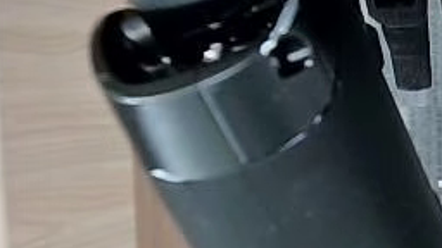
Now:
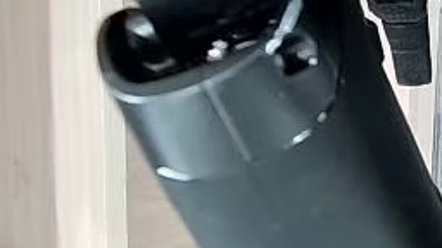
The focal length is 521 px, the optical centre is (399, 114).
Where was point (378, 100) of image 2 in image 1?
on the gripper
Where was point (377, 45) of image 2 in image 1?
on the gripper
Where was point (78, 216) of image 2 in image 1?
out of view
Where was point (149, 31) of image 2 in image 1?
on the gripper
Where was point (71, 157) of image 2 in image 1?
out of view
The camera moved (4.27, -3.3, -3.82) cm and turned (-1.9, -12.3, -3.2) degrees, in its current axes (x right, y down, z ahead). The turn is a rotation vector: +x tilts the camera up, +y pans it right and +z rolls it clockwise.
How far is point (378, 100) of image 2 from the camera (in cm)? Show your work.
Match in image 1: it moves with the camera, so can't triangulate
Depth ≈ 6.8 cm
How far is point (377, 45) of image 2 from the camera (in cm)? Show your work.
Match in image 1: it moves with the camera, so can't triangulate
Depth ≈ 7.1 cm
